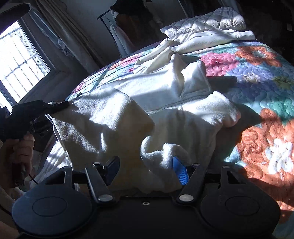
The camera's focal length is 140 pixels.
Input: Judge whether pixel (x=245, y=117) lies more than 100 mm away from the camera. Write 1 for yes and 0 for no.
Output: 1
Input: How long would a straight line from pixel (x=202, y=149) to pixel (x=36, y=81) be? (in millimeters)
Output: 1931 mm
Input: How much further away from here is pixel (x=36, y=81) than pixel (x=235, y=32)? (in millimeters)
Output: 882 mm
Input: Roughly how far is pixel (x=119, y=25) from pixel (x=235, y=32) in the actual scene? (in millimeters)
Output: 1128 mm
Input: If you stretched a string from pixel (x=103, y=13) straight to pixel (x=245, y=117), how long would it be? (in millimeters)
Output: 1563 mm
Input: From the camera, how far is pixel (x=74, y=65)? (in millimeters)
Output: 1481 mm
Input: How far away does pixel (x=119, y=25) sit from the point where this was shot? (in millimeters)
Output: 1071 mm
